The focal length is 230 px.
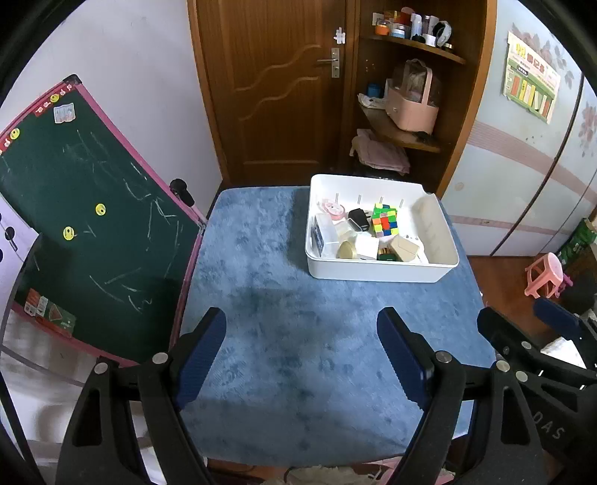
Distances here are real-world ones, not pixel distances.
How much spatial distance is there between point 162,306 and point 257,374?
0.336 meters

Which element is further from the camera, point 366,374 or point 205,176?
point 205,176

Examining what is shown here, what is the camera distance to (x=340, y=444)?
0.267 m

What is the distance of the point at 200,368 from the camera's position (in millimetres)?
80

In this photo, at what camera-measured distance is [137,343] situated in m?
0.406

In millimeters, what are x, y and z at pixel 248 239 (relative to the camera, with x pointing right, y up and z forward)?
(-115, 24, 516)

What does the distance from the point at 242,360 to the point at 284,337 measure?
0.286 feet

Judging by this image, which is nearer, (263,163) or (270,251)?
(270,251)

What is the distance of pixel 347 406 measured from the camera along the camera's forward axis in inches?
12.13

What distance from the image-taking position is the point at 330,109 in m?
1.163

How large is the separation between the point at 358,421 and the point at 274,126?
1465 millimetres

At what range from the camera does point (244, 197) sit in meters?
0.603

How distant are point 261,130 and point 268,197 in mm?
948

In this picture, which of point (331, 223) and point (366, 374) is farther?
point (331, 223)

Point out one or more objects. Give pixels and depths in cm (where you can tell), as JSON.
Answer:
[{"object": "blue-covered table", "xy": [299, 336], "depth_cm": 38.6}, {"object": "clear box", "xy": [322, 233]}, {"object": "green chalkboard", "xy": [75, 224]}, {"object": "pink round case", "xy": [331, 207]}, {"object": "white bin", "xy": [373, 274], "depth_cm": 41.8}, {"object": "pink basket", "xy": [410, 108], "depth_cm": 71.2}]

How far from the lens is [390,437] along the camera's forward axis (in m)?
0.266

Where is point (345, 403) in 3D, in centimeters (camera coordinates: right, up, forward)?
(7.6, -25.3, 31.2)

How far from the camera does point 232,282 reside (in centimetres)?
45.1
